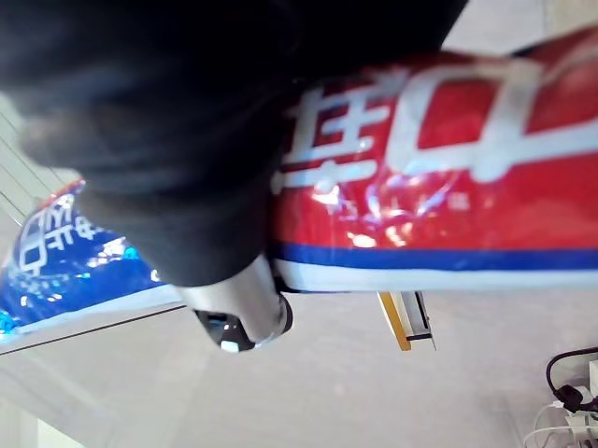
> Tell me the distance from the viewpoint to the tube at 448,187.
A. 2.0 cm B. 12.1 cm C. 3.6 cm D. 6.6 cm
D.
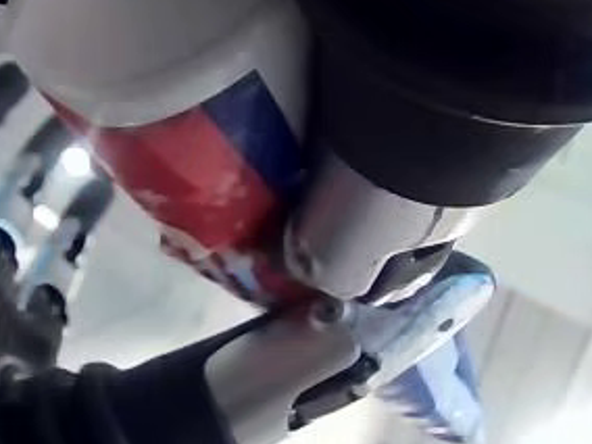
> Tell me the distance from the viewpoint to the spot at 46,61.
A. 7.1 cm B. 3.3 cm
A.
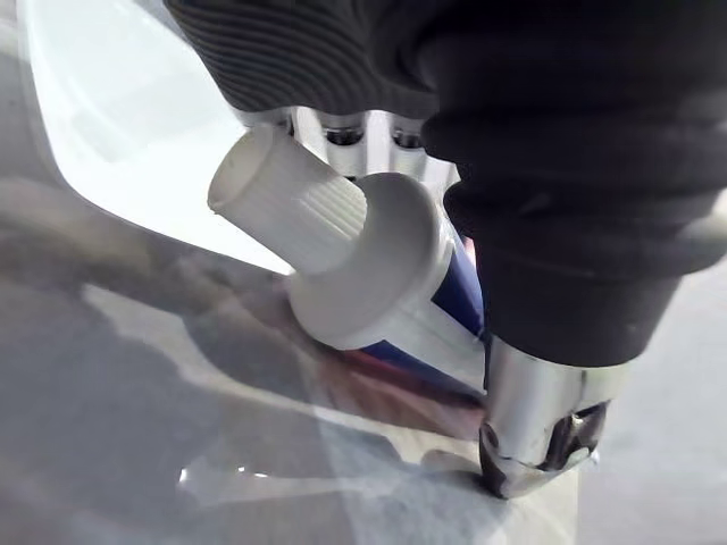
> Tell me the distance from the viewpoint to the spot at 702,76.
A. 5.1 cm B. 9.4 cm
A.
